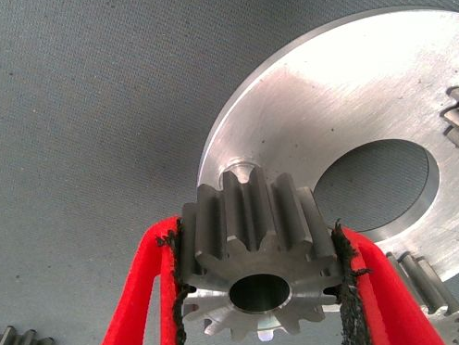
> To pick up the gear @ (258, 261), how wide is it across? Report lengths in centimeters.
3.5 centimeters
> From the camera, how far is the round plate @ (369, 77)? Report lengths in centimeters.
11.6 centimeters
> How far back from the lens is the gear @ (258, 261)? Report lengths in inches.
3.1 inches
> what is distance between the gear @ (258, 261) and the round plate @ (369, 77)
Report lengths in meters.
0.072 meters
